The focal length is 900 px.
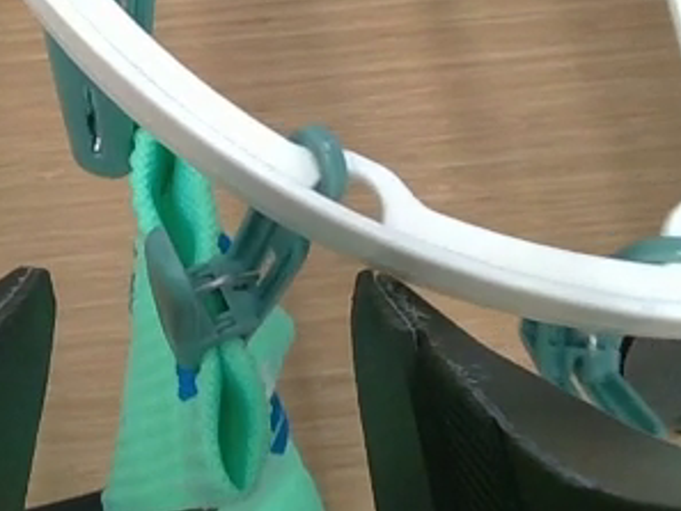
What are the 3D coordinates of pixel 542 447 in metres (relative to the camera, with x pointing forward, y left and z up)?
(0.081, -0.017, -0.016)

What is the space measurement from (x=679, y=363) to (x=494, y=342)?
0.328 feet

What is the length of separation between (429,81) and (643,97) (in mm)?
135

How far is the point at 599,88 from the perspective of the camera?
597 millimetres

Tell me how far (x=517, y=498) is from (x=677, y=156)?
55.0cm

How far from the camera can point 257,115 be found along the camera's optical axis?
57.3cm

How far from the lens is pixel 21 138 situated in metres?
0.55

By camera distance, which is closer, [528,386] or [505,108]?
[528,386]

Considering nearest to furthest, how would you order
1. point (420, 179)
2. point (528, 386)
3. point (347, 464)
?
point (528, 386), point (347, 464), point (420, 179)

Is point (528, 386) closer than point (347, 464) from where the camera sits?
Yes

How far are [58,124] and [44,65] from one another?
0.05 m

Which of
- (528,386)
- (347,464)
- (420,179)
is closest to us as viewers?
(528,386)

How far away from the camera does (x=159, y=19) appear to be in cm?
59.2

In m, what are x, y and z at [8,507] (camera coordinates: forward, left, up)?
(0.115, 0.043, -0.033)

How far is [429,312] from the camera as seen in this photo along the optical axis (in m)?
0.12

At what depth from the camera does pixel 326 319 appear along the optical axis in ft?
1.74

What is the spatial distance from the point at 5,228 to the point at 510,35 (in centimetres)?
35.1

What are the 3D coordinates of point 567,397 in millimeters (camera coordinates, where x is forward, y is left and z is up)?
(98, -23, -14)

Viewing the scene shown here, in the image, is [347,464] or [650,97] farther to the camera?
[650,97]

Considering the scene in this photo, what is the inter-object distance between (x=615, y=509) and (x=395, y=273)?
0.08m

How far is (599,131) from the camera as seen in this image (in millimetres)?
587

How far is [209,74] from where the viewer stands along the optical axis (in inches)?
22.81

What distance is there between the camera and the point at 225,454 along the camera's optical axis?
211mm
